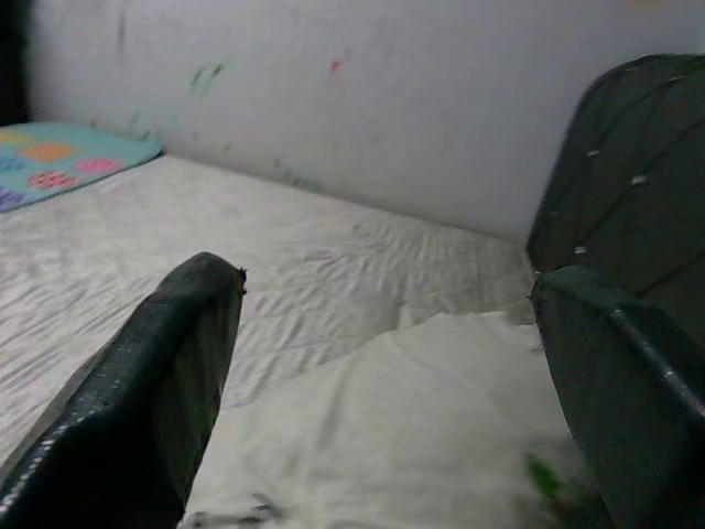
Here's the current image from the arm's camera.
[request] What's the camera's distance to the surface at x=448, y=449? No need to be exact. Reply in plain English.
[reply] 16 in, roughly.
[request] The surface at x=520, y=504 is less than 30 in from camera, true?
[reply] yes
[request] Determine the distance from the surface at x=102, y=196 to the surface at x=94, y=297. No need to be exact. Reply in plain English.
[reply] It comes to 17 in.
[request] If I drew a straight line from the surface at x=33, y=241 to the surface at x=520, y=504, how long would it be? No need to be exact. Reply in plain English.
[reply] roughly 36 in
[request] The surface at x=94, y=297 and the surface at x=102, y=196: how much farther off is the second one? No need to be exact. Reply in plain English.
[reply] 14 in, approximately.
[request] Between the surface at x=33, y=241 and the surface at x=413, y=435, which is at greater depth? Reply in plain English.
[reply] The surface at x=33, y=241, by depth.
